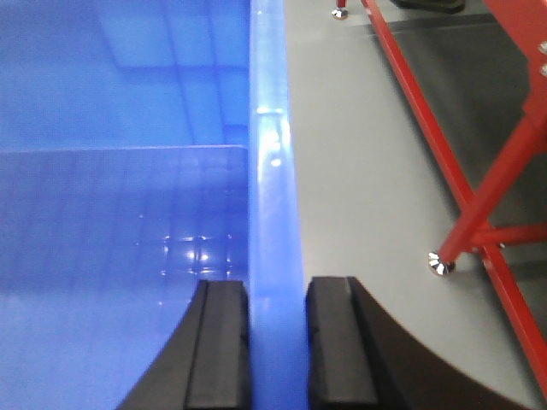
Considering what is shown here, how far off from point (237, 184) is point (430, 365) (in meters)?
0.28

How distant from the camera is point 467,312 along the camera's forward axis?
1090 millimetres

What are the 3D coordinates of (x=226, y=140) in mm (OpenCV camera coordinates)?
(-38, -43, 342)

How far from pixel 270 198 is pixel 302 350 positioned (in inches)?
1.62

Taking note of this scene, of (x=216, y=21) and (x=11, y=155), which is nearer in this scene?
(x=216, y=21)

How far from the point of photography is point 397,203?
1.29m

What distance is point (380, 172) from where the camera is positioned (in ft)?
4.48

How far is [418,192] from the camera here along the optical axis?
131.2 centimetres

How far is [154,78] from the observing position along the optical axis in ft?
0.96

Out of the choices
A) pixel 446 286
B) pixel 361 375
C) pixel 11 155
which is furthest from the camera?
pixel 446 286

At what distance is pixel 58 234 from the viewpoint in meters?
0.32

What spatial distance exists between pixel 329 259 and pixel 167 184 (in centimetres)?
93.5

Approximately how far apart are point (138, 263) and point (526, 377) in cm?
107.9

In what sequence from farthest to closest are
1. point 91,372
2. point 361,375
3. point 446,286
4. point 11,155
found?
point 446,286, point 11,155, point 91,372, point 361,375

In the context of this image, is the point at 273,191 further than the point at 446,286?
No

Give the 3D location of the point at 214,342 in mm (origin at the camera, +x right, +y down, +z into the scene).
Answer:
(-12, 30, 86)

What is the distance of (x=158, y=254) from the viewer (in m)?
0.31

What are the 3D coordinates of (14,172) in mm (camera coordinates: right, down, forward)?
(-202, -16, 333)

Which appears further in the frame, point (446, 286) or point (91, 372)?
point (446, 286)

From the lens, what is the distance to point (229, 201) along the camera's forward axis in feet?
1.08

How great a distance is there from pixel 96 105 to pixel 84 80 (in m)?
0.02

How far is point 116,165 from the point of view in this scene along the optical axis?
0.30 m

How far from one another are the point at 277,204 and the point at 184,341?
48mm
